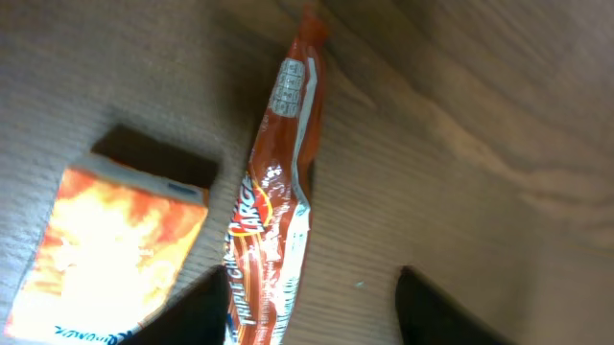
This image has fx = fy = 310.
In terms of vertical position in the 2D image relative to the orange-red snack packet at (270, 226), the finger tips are further down.
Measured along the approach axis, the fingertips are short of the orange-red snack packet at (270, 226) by 31 mm.
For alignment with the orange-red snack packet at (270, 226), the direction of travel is left.
